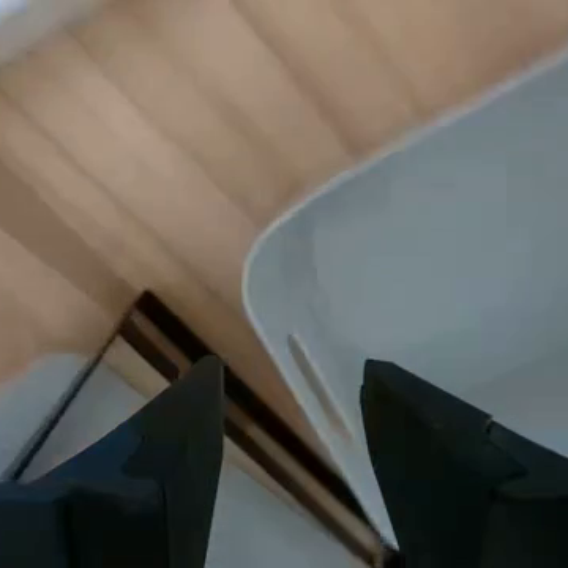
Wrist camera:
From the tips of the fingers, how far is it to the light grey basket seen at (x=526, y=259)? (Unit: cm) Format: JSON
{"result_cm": 17.0}
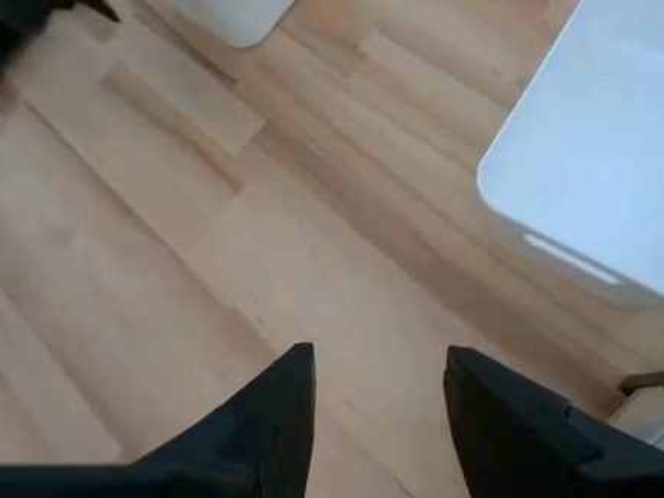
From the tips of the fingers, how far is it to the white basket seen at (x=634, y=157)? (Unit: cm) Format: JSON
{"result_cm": 32.0}
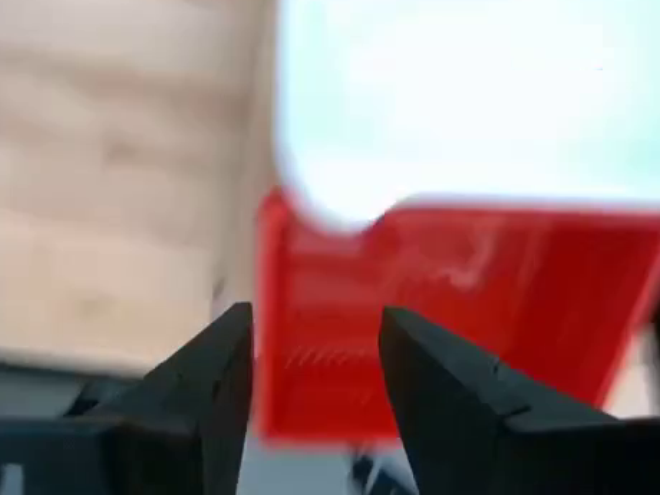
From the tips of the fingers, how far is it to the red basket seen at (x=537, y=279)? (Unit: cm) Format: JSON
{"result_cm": 17.5}
